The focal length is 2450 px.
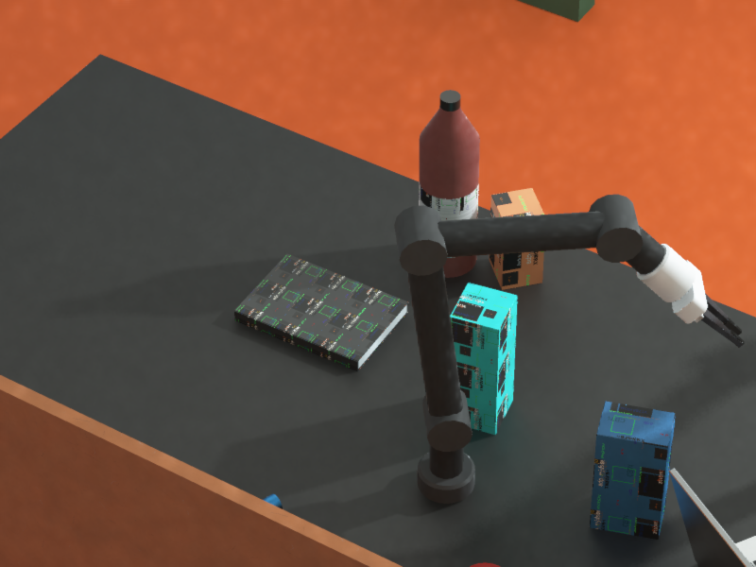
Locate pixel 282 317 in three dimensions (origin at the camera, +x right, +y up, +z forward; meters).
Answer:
(-0.141, -0.049, 3.585)

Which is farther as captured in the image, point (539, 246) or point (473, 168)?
point (473, 168)

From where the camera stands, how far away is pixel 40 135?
393.2cm

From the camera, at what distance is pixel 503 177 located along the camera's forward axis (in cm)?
526.4

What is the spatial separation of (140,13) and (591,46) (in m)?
1.05

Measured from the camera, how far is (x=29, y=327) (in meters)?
3.60

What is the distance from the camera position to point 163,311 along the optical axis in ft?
11.90

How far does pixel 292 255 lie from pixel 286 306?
0.14m

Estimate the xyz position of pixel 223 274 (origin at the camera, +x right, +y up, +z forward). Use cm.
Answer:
(-23.3, 1.4, 368.5)

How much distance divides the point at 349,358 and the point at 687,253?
67.27 inches

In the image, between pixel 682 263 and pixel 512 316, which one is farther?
pixel 512 316

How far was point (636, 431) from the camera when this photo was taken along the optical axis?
3186 millimetres

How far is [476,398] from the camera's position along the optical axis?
3.40m

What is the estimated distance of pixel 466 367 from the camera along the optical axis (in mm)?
3367

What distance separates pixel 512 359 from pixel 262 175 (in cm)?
63.7

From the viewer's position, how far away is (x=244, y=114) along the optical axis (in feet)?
13.02

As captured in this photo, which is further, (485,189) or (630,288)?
(485,189)
